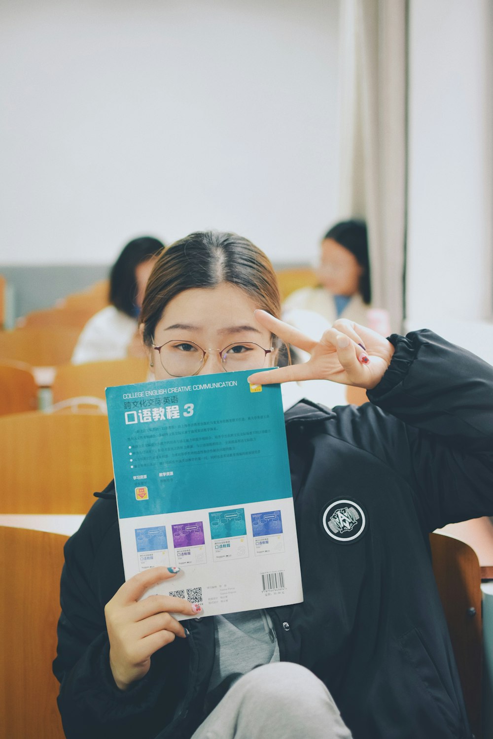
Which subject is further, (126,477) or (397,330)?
(397,330)

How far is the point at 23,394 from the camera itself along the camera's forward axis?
2.62 metres

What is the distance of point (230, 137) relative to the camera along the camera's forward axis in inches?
239

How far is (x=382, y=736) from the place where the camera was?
781 millimetres

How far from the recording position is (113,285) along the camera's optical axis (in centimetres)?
349

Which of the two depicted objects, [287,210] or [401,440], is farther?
[287,210]

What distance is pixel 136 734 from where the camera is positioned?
0.84 m

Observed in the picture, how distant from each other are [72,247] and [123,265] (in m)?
2.88

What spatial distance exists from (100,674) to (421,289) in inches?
79.5

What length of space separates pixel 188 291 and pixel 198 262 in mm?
57

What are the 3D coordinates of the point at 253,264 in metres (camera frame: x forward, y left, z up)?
(1.07, -0.01, 0.18)

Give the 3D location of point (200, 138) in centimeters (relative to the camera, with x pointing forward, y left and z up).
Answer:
(607, 46, 228)

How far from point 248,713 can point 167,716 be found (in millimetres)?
211

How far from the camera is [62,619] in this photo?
89cm

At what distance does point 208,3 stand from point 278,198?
1955 mm

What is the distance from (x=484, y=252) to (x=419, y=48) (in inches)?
32.1

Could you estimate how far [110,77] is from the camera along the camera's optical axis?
5.97m

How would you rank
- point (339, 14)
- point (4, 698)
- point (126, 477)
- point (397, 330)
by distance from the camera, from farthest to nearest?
1. point (339, 14)
2. point (397, 330)
3. point (4, 698)
4. point (126, 477)

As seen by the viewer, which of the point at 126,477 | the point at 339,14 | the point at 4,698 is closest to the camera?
the point at 126,477

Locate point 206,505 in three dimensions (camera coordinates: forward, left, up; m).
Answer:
(0.81, 0.05, -0.18)

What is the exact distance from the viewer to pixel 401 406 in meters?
0.84

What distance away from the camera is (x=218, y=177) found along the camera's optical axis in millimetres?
6125

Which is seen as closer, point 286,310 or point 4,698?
point 4,698
